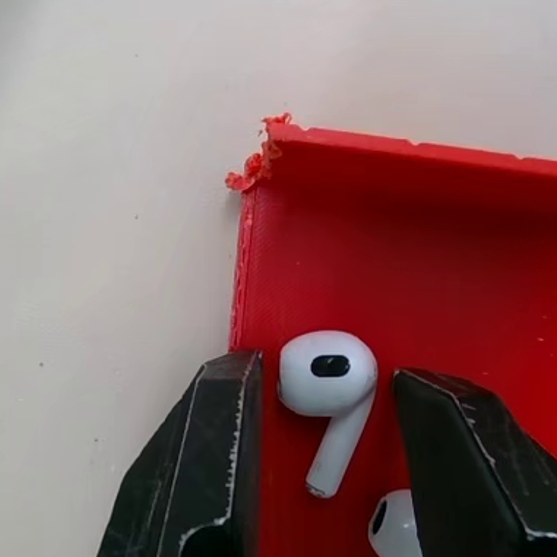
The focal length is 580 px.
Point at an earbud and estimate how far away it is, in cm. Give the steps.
Position in the image: (326, 367)
Opposite edges: (319, 496), (331, 331)
Apparent span = √((331 − 319)² + (496 − 331)²) = 165 px
True span ≈ 3.0 cm
Depth = focal length × true span ÷ apparent span = 580 × 3.0 ÷ 165 = 10.5 cm
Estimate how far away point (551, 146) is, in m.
0.108
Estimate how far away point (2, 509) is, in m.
0.108
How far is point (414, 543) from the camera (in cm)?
10.0
